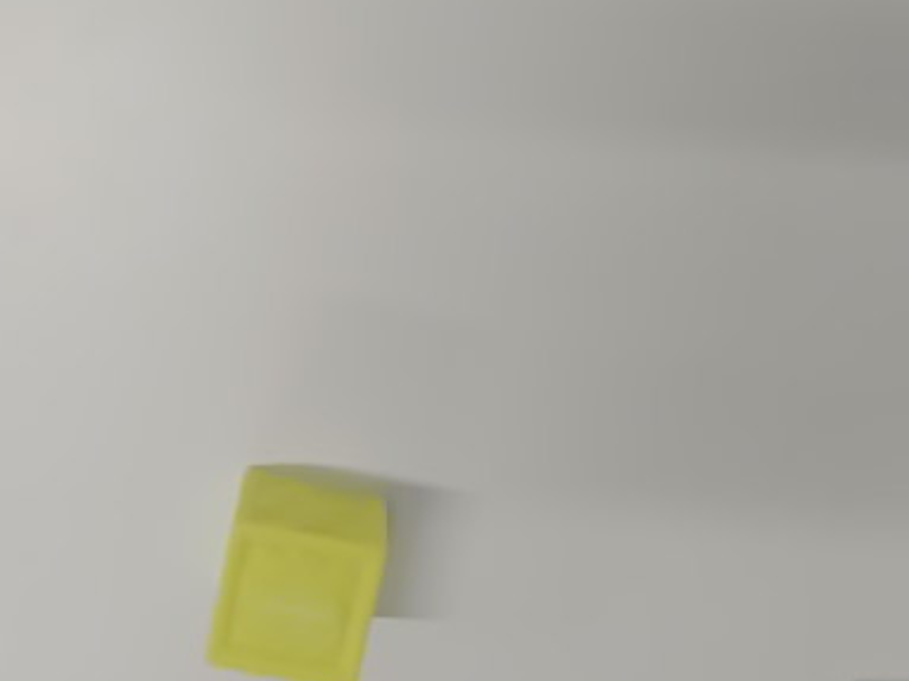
[request] Work out how far the yellow cube is from the camera's viewpoint. In mm, please. A rough figure will do. Digits only.
[reply] 409
[request] Please work out how wide the yellow cube is. In mm, please. A rough figure will do. Digits only.
[reply] 53
